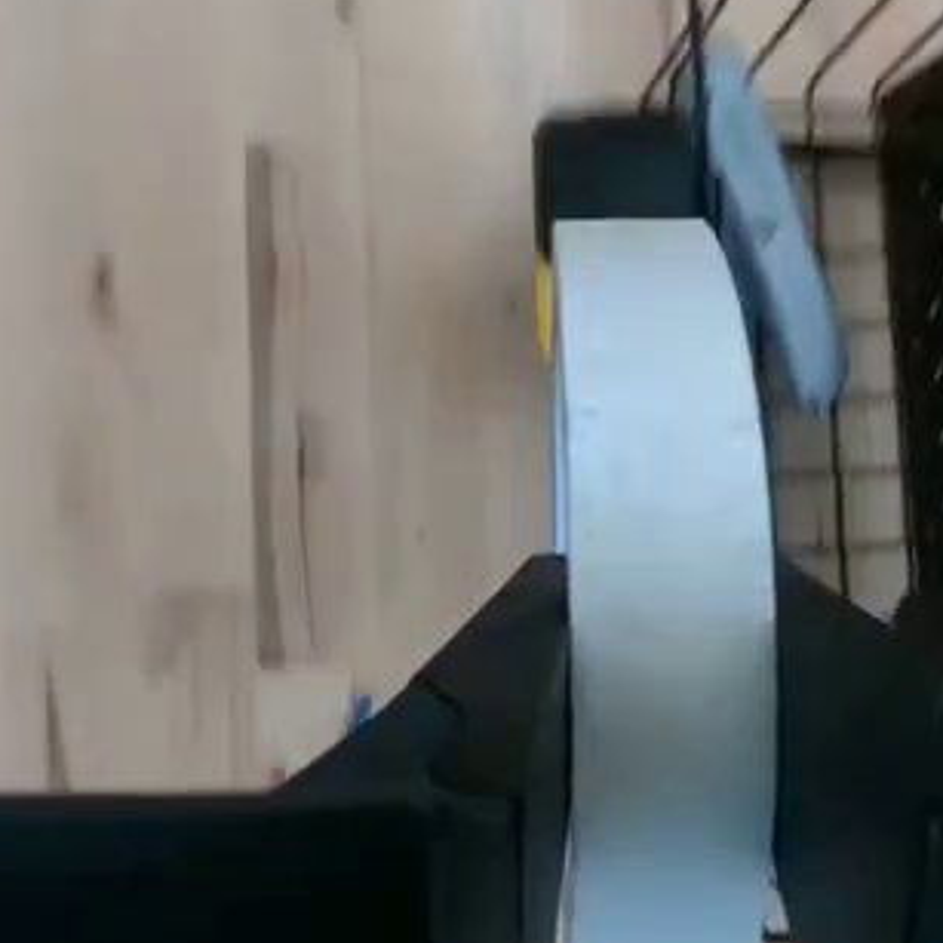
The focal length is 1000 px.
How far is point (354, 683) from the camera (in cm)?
37.0
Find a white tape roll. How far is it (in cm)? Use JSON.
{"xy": [661, 459], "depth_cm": 9.7}
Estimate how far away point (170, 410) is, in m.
0.36
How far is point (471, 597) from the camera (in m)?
0.39
